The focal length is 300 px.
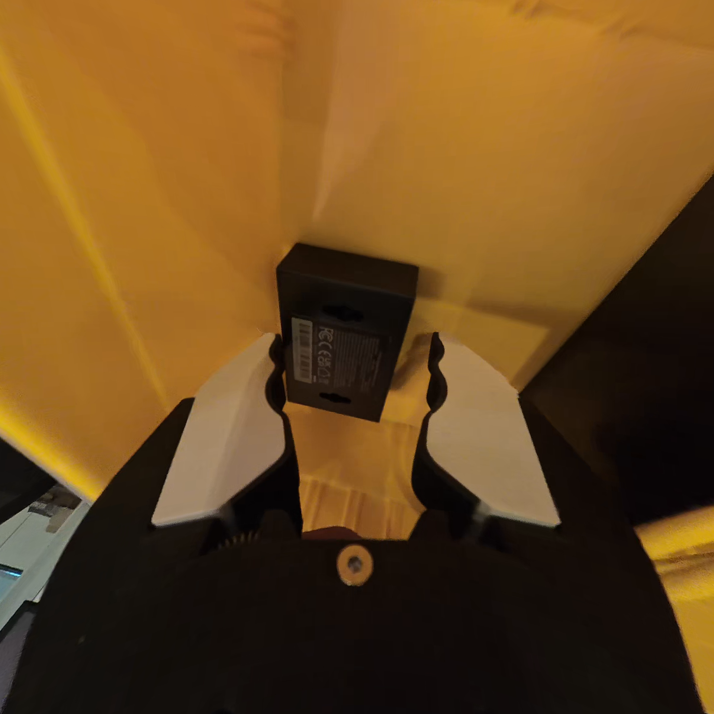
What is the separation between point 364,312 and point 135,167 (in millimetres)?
74

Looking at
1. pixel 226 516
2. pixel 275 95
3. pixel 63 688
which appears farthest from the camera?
pixel 275 95

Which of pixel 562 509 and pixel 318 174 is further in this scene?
pixel 318 174

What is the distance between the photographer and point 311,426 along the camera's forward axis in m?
0.19

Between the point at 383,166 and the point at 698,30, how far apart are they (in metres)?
0.08

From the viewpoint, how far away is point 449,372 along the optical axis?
0.10 meters

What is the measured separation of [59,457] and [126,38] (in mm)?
77

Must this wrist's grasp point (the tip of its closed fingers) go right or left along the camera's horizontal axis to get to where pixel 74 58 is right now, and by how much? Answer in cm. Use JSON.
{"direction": "left", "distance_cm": 4.1}

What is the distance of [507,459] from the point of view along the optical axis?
0.07 meters

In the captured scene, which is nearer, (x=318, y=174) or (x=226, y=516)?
(x=226, y=516)

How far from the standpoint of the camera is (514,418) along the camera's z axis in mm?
82

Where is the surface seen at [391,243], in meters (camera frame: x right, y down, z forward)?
(0.014, -0.045, 0.119)

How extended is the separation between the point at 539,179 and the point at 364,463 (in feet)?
0.51

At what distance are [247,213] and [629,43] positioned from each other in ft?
0.36

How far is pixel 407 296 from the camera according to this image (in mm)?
105

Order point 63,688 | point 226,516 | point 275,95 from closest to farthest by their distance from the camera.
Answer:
point 63,688 < point 226,516 < point 275,95

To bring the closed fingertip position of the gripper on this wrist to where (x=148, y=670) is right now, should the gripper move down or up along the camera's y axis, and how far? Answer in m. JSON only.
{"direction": "down", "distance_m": 0.051}

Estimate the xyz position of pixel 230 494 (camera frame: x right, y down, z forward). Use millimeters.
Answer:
(-27, 29, 63)

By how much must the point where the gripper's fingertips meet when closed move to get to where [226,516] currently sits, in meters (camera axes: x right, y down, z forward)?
(-0.027, 0.042, -0.082)

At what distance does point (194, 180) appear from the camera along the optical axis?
2.81 inches

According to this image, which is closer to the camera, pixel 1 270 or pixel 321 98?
pixel 1 270

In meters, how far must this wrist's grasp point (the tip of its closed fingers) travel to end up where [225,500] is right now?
0.09

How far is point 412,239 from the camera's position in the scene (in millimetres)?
116

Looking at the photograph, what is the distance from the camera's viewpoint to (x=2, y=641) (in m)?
0.83

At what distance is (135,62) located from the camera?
5.1cm

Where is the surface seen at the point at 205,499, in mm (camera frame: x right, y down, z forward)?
(-31, 30, 62)
